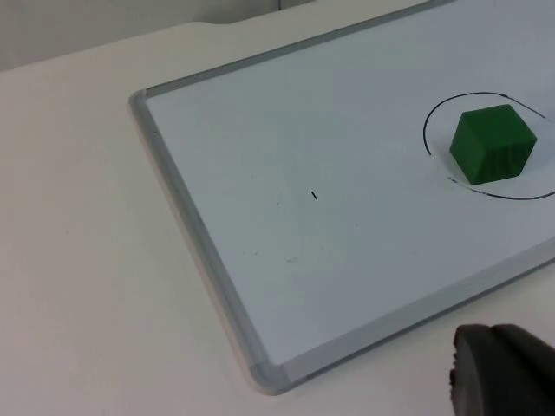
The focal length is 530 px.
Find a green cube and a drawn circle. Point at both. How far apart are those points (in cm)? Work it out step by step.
Green cube: pixel (494, 142), depth ~ 48.1 cm
Drawn circle: pixel (455, 181), depth ~ 51.6 cm
Difference across the image ~ 4.0 cm
Depth difference = 51.6 - 48.1 = 3.5 cm
Distance = sqrt(difference across the image**2 + depth difference**2) = sqrt(4.0**2 + 3.5**2) = 5.3 cm
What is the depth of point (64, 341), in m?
0.42
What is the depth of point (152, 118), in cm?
59.7
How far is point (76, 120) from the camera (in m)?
0.60
